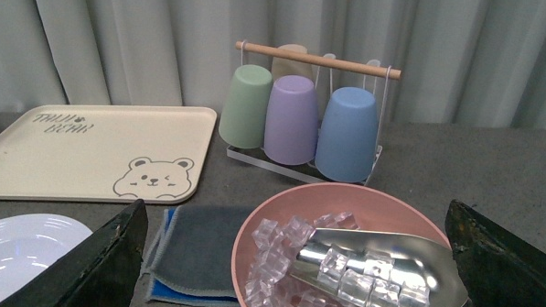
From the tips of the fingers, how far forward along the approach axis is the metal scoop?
13.6 centimeters
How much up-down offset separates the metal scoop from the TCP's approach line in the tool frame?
Down by 18.3 centimeters
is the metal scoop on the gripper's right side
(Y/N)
Y
